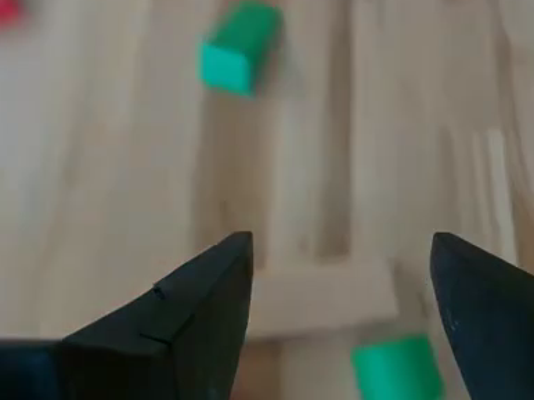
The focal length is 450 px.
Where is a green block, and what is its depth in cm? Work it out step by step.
Pixel: (397, 374)
Edges: (357, 387), (438, 367)
Apparent size = √((438 − 357)² + (387 − 367)²) = 83 px
Real size ≈ 3.9 cm
Distance = focal length × real size ÷ apparent size = 450 × 3.9 ÷ 83 = 21.1 cm
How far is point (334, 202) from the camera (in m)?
0.245
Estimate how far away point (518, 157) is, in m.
0.258
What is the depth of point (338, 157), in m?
0.254
